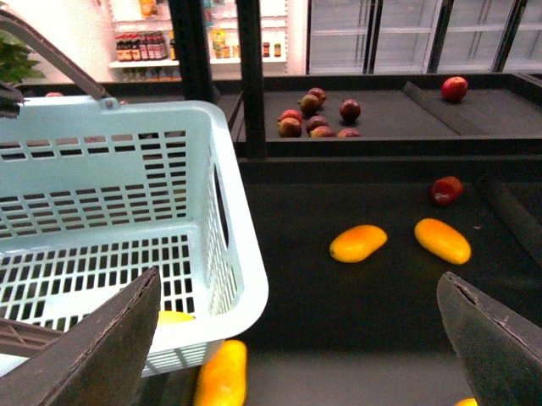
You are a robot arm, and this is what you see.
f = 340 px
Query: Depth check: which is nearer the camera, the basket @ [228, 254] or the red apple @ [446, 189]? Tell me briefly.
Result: Of the basket @ [228, 254] and the red apple @ [446, 189], the shallower in depth is the basket.
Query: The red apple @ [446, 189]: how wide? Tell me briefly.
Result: Width-wise, the red apple @ [446, 189] comes in at 7.3 cm.
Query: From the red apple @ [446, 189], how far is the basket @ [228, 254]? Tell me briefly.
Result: A string stretched from the red apple @ [446, 189] to the basket @ [228, 254] would measure 66.1 cm.
